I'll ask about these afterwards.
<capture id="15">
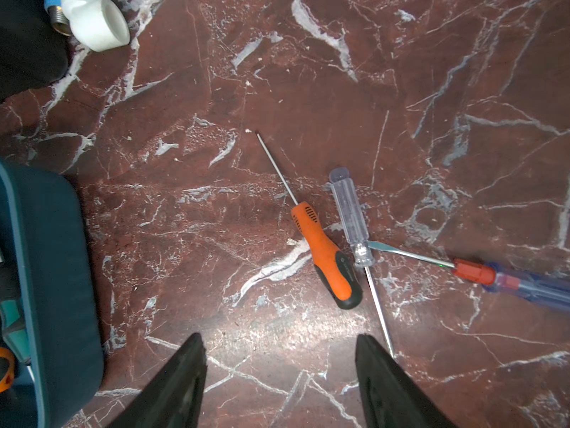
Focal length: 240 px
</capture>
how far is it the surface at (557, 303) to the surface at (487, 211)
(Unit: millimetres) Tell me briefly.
Close to 66 mm.
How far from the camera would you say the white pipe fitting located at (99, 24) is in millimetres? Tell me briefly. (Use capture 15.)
It's roughly 204 mm from the lens.
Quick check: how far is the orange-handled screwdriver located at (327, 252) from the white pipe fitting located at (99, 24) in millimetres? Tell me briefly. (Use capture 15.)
Estimated: 269 mm.
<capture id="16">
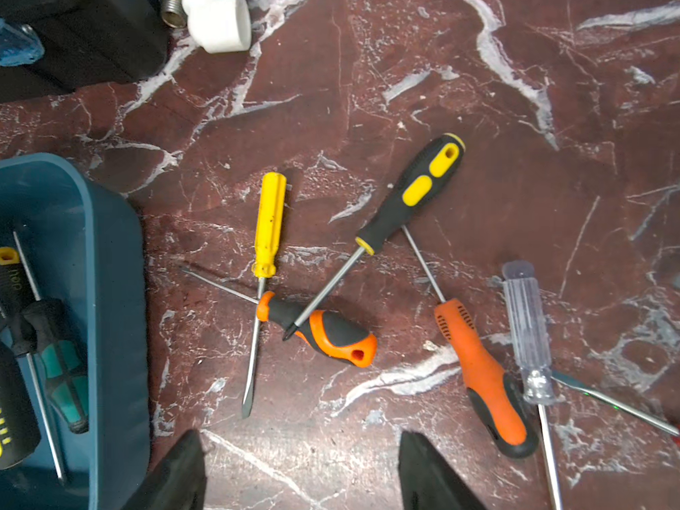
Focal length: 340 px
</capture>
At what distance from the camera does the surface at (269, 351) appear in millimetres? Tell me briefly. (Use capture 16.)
Maybe 238 mm.
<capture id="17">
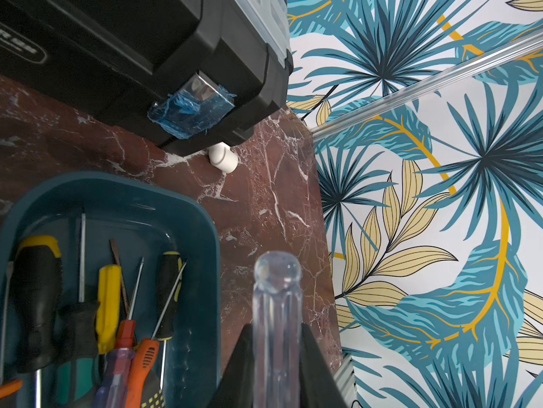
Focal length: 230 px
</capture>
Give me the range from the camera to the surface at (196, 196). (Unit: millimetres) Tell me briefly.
Its depth is about 333 mm.
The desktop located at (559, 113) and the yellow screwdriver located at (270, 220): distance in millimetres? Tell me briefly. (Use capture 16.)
That's roughly 192 mm.
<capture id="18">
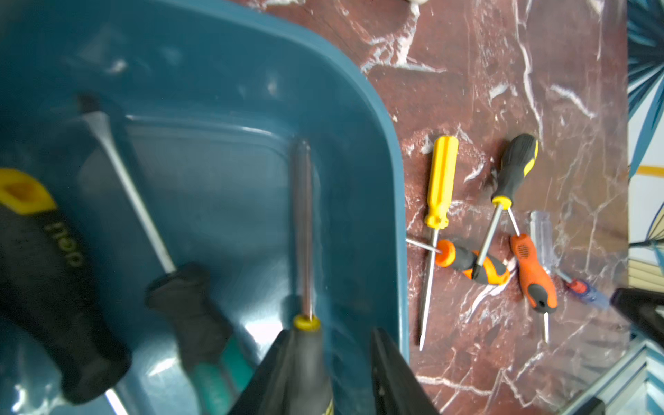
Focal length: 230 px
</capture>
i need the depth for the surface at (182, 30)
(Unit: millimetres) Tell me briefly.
73 mm from the camera.
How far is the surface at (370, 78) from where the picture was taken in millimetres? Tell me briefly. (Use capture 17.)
Roughly 683 mm.
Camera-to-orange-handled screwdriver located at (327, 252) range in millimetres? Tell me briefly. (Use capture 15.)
Approximately 184 mm.
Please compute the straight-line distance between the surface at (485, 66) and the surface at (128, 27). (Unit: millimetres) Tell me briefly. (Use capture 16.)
245 mm
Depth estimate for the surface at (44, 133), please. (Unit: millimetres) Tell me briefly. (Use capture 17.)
Estimated at 203 mm.
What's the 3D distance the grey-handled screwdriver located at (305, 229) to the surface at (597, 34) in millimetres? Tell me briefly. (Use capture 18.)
Roughly 504 mm in a straight line.
